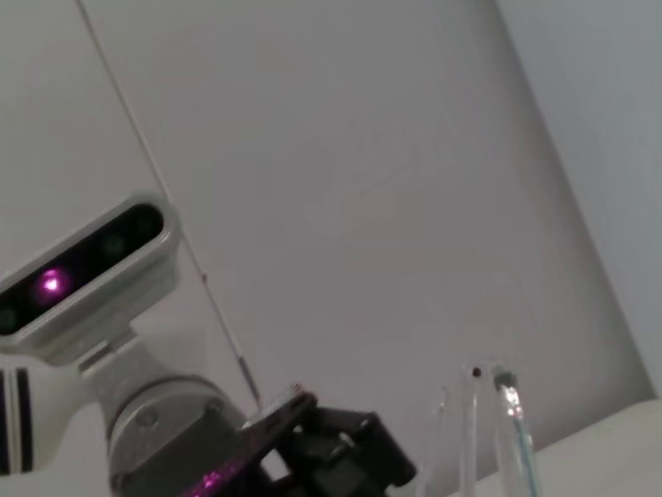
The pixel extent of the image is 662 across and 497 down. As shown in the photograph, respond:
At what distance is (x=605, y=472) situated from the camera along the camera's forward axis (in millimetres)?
711

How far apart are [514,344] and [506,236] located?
0.10 m

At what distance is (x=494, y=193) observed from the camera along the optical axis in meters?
0.73

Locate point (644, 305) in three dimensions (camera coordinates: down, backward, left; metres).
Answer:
(0.053, -0.746, -0.289)

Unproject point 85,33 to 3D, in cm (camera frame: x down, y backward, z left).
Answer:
(-17.2, -65.2, 19.6)

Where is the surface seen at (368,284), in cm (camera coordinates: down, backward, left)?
(3.2, -71.7, -3.3)

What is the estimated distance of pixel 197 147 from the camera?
26.64 inches

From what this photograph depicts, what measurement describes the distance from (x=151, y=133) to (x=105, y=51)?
0.07 m

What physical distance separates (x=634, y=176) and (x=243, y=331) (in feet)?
1.17

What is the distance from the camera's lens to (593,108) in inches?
26.69

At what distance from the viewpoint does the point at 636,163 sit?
0.66 m

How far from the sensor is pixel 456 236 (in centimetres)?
73.1

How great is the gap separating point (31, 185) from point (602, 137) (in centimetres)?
47.5

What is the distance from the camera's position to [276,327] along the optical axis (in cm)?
70.3

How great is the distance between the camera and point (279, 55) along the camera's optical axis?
684mm

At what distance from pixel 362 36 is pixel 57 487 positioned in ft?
1.50

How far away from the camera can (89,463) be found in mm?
682

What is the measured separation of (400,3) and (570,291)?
0.31 metres
